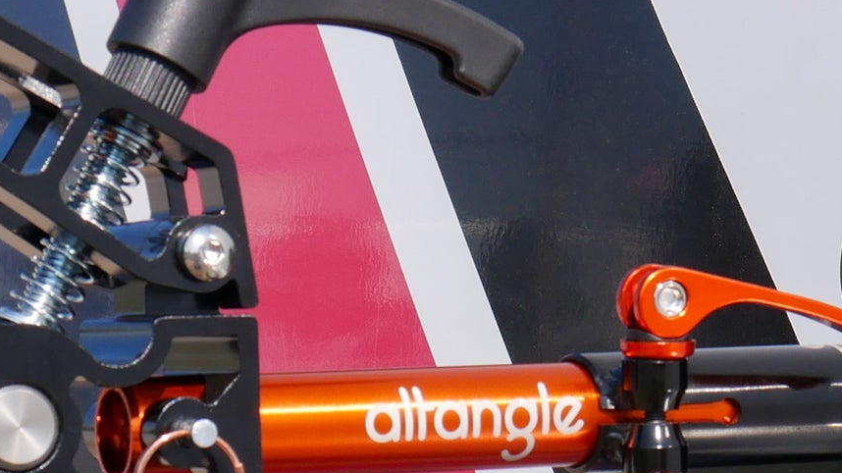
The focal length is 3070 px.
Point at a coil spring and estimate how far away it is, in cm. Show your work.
Pixel: (89, 203)
Endpoints: (26, 324), (137, 120)
Apparent size = sqrt((137 - 26)^2 + (324 - 120)^2) = 232 px
Physical size: about 6.7 cm
Distance from the camera = focal length * physical size / apparent size = 3070 * 6.7 / 232 = 88.7 cm
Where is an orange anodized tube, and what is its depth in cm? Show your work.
Pixel: (386, 421)
Endpoints: (95, 429), (604, 413)
Apparent size = sqrt((604 - 95)^2 + (429 - 413)^2) = 509 px
Physical size: about 14.6 cm
Distance from the camera = focal length * physical size / apparent size = 3070 * 14.6 / 509 = 88.1 cm
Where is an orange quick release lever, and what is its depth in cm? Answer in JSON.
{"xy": [670, 379], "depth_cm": 90.7}
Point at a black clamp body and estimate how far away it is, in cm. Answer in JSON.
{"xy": [61, 225], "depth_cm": 87.1}
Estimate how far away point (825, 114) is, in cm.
110.5
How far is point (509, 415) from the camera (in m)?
0.890
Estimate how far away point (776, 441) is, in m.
0.909
